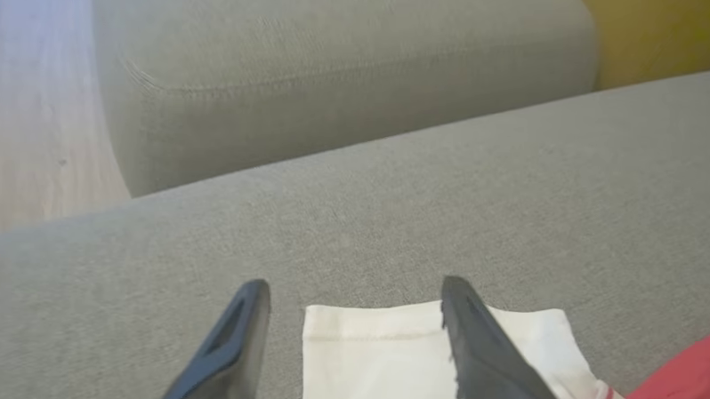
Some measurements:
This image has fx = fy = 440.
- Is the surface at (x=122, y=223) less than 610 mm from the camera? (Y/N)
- Y
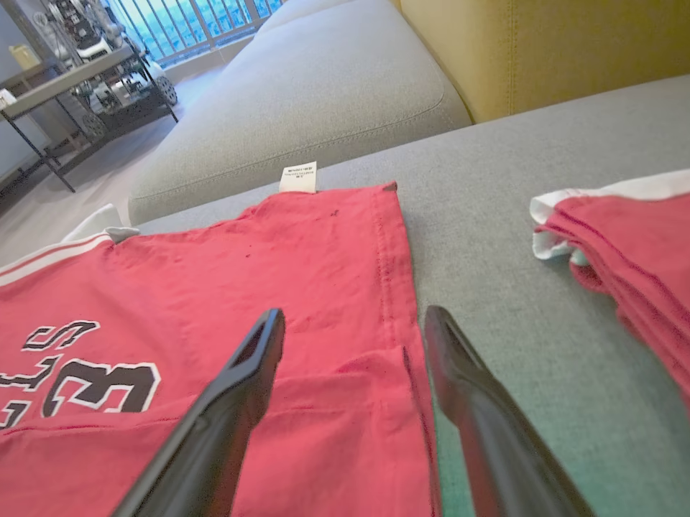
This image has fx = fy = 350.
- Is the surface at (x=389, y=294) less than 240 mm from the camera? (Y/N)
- Y
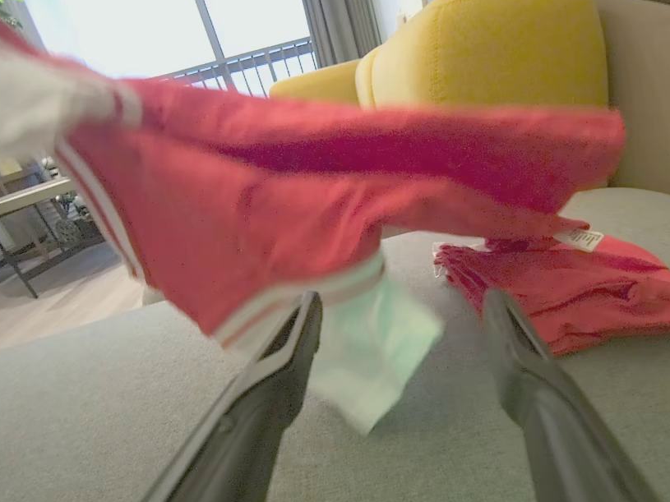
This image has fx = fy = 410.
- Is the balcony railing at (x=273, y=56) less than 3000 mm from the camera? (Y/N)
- N
